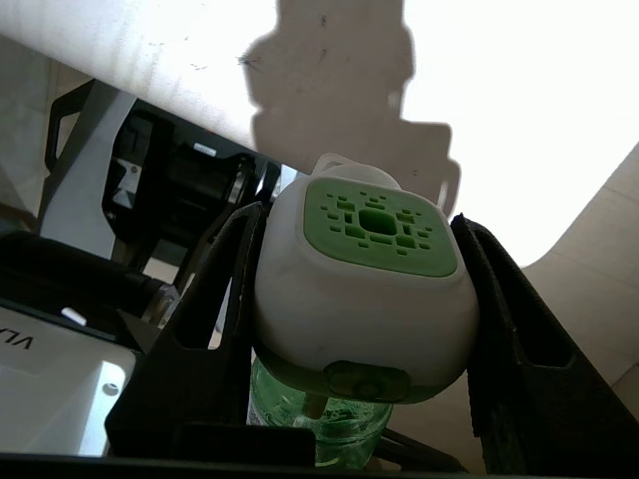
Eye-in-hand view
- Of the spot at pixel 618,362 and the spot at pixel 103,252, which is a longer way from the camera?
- the spot at pixel 618,362
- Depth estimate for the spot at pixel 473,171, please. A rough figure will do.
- 28 cm
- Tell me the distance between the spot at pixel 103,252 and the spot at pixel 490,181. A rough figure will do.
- 87 cm
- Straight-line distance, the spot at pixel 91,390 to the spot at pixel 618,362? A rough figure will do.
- 146 cm
